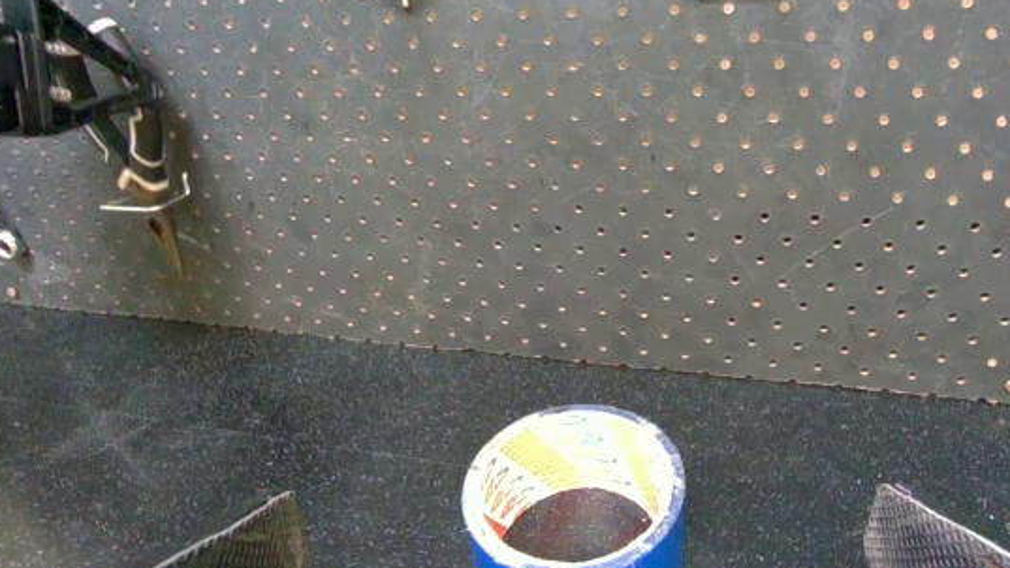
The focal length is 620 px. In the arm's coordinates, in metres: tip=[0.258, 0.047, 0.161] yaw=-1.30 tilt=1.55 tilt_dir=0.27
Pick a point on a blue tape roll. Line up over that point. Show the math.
Blue tape roll: at (574, 527)
Spot straight below the gripper: below the picture
Error right in the picture ≈ -0.013 m
Error up in the picture ≈ 0.127 m
Picture right, in the arm's axes = (cos(yaw), sin(yaw)) = (cos(-1.30), sin(-1.30)) = (0.267, -0.964)
Picture up, in the arm's axes = (-sin(yaw), cos(yaw)) = (0.964, 0.267)
Move = error right × picture right + error up × picture up = -0.013 × (0.267, -0.964) + 0.127 × (0.964, 0.267) = (0.119, 0.046) m
Target = tip + move = (0.258, 0.047) + (0.119, 0.046) = (0.377, 0.093) m
Length of the move = √(0.119² + 0.046²) = 0.128 m
Already lined up (within 0.02 m)? 0.128 ≥ 0.02, so no
